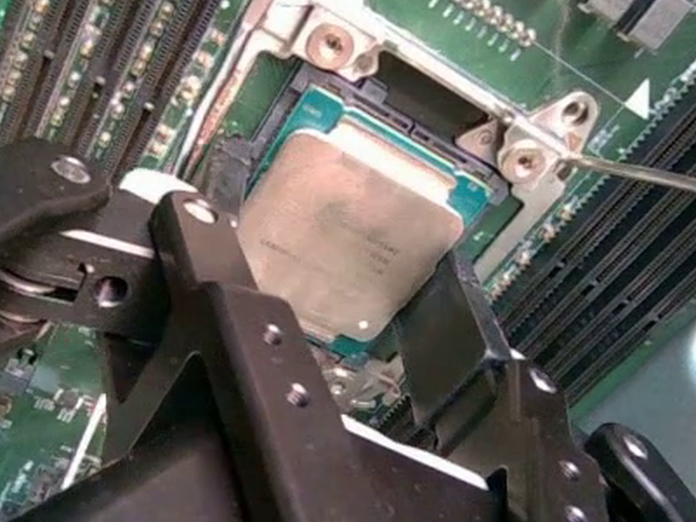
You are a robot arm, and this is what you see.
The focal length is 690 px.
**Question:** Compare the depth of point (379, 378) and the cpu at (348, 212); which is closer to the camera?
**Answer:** The cpu at (348, 212)

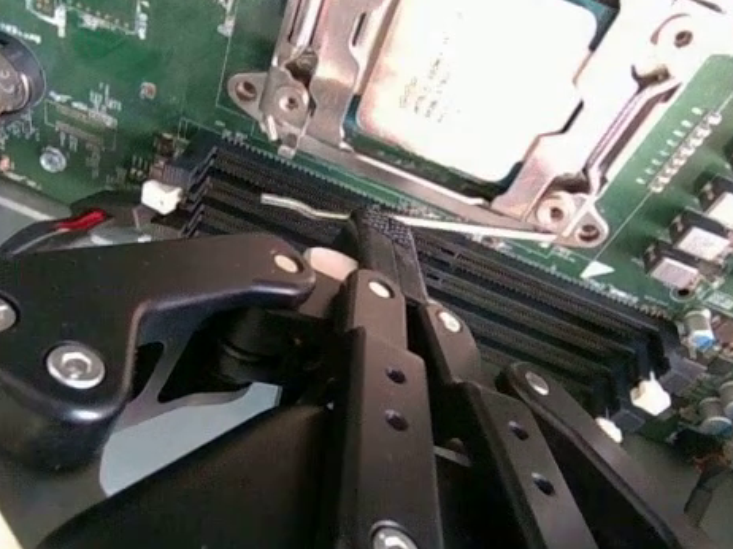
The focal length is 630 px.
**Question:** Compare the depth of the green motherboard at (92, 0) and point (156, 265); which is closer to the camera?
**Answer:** Point (156, 265)

